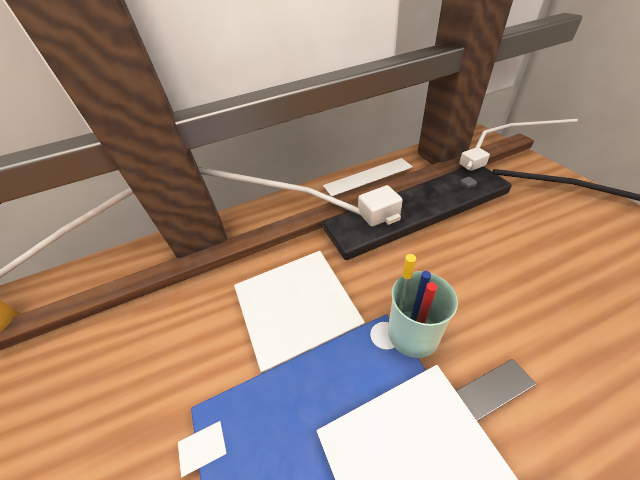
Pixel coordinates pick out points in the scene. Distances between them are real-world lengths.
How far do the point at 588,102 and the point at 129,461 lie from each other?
2.122m

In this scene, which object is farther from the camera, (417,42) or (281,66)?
(417,42)

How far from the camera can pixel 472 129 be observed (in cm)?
88.8

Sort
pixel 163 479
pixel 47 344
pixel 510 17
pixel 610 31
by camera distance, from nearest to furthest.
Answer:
1. pixel 163 479
2. pixel 47 344
3. pixel 510 17
4. pixel 610 31

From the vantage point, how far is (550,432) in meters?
0.465

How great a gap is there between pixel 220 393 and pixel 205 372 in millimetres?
60

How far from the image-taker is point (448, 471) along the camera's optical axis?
0.428 meters

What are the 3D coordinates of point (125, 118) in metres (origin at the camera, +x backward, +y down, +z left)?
(-0.512, -0.206, 0.330)

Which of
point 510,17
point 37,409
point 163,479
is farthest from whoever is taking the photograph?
point 510,17

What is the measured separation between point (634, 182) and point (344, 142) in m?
1.354

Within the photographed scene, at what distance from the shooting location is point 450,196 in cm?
80.9

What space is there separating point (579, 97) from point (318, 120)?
1.292 m

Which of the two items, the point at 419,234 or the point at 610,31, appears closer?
the point at 419,234

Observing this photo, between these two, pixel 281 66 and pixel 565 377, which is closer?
pixel 565 377

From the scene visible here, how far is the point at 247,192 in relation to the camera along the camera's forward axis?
1422 millimetres

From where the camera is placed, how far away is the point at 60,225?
116.7cm

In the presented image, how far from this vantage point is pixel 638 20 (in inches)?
47.26

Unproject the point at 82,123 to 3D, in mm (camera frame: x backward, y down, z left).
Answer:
(-991, -382, 780)

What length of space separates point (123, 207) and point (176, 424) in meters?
1.001

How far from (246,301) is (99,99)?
0.444 meters

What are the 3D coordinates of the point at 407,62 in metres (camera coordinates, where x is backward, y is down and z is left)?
(-0.676, -0.398, -0.196)

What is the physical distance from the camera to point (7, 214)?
1069mm

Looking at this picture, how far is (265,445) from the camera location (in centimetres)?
47.6
